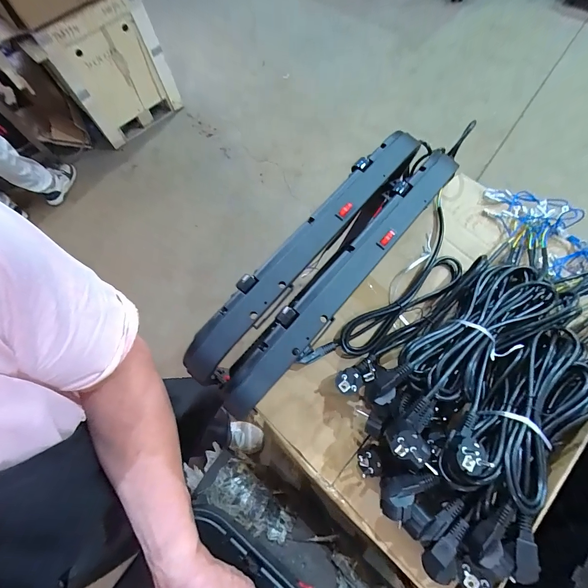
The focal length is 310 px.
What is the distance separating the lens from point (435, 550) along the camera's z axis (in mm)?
335

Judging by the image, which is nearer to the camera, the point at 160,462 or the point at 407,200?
the point at 160,462

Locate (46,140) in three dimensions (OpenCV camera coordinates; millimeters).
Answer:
(-1458, -906, 1833)

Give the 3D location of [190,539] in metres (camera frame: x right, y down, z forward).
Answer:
(-0.116, 0.276, 0.350)

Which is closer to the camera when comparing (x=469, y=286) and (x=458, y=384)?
(x=458, y=384)

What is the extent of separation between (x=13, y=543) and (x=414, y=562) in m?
0.404

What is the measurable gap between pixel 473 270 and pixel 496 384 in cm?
16.3

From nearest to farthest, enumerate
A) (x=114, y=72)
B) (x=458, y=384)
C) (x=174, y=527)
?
1. (x=174, y=527)
2. (x=458, y=384)
3. (x=114, y=72)

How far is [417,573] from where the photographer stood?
36.5 centimetres

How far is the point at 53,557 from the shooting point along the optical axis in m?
0.304

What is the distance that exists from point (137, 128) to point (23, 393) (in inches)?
84.56

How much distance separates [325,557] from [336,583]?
31 mm

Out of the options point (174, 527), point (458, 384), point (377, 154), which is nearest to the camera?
point (174, 527)

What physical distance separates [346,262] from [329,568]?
422 millimetres

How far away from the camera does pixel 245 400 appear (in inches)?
14.17

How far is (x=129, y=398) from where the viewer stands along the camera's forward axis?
0.363m

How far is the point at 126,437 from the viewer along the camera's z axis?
0.360 meters

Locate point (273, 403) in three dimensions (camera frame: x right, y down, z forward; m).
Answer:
(-0.029, 0.155, 0.440)

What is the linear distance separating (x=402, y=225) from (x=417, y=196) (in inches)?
1.77

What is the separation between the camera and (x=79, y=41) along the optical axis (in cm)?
155.8

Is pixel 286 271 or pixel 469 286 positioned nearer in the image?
pixel 286 271

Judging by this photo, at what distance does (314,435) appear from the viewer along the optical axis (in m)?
0.429

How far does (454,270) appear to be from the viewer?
508 millimetres
